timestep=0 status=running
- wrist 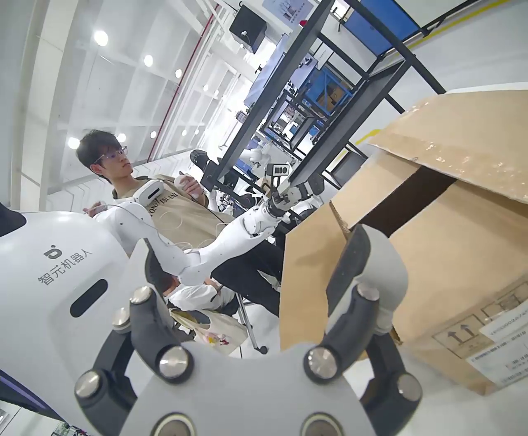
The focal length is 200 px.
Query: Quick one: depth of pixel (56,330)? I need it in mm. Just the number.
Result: 244
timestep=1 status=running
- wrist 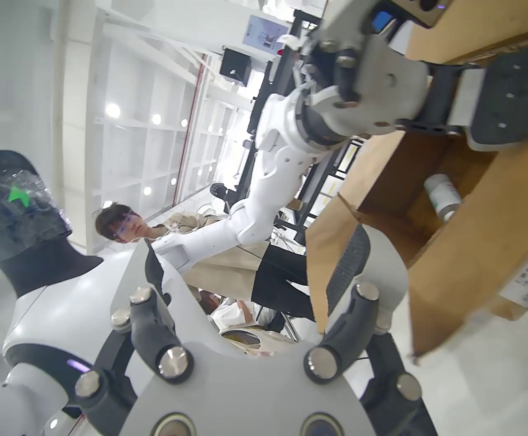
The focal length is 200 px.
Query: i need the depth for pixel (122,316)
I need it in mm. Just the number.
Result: 75
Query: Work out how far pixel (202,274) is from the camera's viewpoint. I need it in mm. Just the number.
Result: 1004
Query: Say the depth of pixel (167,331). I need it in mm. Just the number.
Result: 71
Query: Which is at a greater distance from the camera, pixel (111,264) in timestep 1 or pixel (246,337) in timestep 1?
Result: pixel (246,337) in timestep 1
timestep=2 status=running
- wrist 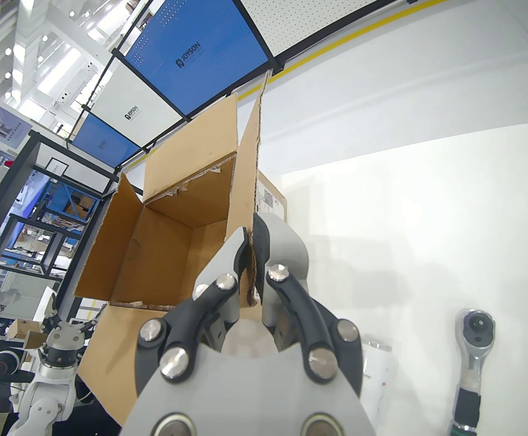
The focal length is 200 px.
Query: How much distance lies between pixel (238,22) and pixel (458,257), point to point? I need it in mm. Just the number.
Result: 2306
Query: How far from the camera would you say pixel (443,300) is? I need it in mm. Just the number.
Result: 217
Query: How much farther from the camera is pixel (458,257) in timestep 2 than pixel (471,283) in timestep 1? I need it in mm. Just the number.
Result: 79
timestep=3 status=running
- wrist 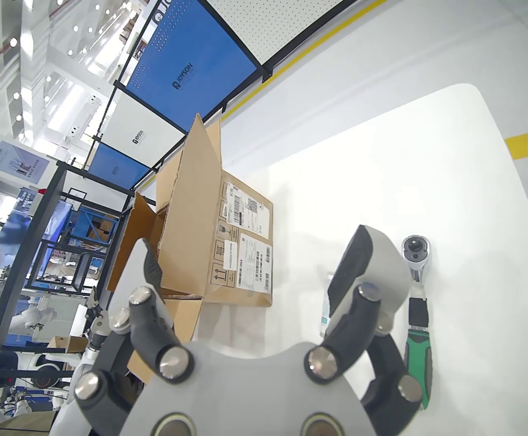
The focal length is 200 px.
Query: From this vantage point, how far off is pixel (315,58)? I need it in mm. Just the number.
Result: 1613
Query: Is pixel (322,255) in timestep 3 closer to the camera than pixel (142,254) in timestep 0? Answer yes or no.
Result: no
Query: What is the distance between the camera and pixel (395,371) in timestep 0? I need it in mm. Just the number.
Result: 67
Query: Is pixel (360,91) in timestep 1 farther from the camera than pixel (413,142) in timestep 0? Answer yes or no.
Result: no
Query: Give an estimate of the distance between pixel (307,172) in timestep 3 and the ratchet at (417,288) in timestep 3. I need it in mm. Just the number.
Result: 288
